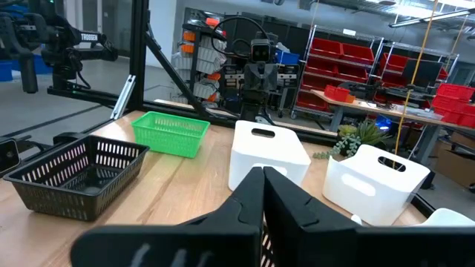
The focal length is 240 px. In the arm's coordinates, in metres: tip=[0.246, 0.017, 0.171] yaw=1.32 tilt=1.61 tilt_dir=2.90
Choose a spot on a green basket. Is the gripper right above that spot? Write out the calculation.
Green basket: at (172, 133)
Where the gripper would land: below the picture
Offset right in the picture ≈ -0.125 m
Offset up in the picture ≈ 0.358 m
Picture right, in the arm's axes = (cos(yaw), sin(yaw)) = (cos(1.32), sin(1.32)) = (0.248, 0.969)
Picture up, in the arm's axes = (-sin(yaw), cos(yaw)) = (-0.969, 0.248)
Move = offset right × picture right + offset up × picture up = -0.125 × (0.248, 0.969) + 0.358 × (-0.969, 0.248) = (-0.378, -0.032) m
Goal = tip + move = (0.246, 0.017) + (-0.378, -0.032) = (-0.132, -0.015) m
Distance to move = √((-0.378)² + (-0.032)²) = 0.379 m
Lined up (within 0.02 m)? 0.379 ≥ 0.02, so no
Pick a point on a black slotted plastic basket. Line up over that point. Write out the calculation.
Black slotted plastic basket: at (90, 180)
Where the gripper would land: below the picture
Offset right in the picture ≈ -0.215 m
Offset up in the picture ≈ 0.229 m
Picture right, in the arm's axes = (cos(yaw), sin(yaw)) = (cos(1.32), sin(1.32)) = (0.248, 0.969)
Picture up, in the arm's axes = (-sin(yaw), cos(yaw)) = (-0.969, 0.248)
Move = offset right × picture right + offset up × picture up = -0.215 × (0.248, 0.969) + 0.229 × (-0.969, 0.248) = (-0.275, -0.152) m
Goal = tip + move = (0.246, 0.017) + (-0.275, -0.152) = (-0.029, -0.135) m
Distance to move = √((-0.275)² + (-0.152)²) = 0.314 m
Already lined up (within 0.02 m)? 0.314 ≥ 0.02, so no
